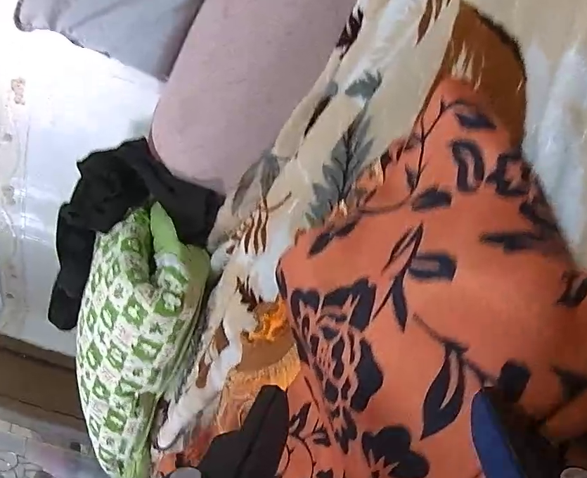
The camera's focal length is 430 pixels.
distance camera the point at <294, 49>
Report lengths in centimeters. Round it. 46 cm
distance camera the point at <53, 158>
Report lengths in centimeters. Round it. 89 cm
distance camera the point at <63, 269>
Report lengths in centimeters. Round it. 70 cm
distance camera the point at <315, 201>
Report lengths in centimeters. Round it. 36 cm
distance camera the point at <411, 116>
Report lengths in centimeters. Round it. 28 cm
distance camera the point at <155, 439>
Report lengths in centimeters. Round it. 71 cm
